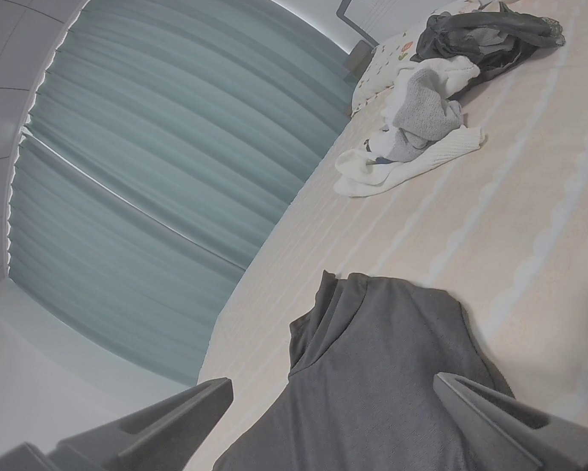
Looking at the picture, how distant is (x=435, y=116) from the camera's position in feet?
0.770

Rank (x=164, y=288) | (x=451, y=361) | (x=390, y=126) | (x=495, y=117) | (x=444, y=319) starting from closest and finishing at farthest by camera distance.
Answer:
(x=451, y=361)
(x=444, y=319)
(x=495, y=117)
(x=390, y=126)
(x=164, y=288)

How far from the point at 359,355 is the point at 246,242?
151.9cm

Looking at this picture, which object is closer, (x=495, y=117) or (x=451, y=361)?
(x=451, y=361)

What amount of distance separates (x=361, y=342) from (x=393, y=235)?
0.483 ft

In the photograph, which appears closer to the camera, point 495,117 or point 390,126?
point 495,117

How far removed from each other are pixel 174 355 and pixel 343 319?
229.3cm

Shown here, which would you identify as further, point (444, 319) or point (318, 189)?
point (318, 189)

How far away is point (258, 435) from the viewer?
23.3 centimetres

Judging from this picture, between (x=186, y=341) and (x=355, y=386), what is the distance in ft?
7.037

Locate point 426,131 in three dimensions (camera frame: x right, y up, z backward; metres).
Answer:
(0.169, 0.144, -0.252)

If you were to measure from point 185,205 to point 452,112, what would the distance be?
1607 millimetres

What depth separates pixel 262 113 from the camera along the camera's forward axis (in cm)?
142.7

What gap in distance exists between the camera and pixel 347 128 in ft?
3.439

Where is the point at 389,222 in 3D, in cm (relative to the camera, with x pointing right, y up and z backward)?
(13.4, 2.0, -29.6)

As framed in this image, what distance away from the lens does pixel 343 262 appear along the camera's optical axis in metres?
0.351

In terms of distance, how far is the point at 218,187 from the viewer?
1515mm

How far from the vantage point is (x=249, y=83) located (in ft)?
4.467

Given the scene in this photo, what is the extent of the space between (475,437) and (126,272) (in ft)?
6.863

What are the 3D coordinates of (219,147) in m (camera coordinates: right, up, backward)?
(-0.504, 0.591, -1.445)

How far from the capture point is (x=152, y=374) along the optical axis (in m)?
1.867

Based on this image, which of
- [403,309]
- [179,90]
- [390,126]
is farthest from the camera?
[179,90]

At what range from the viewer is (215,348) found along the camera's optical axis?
1.041 meters
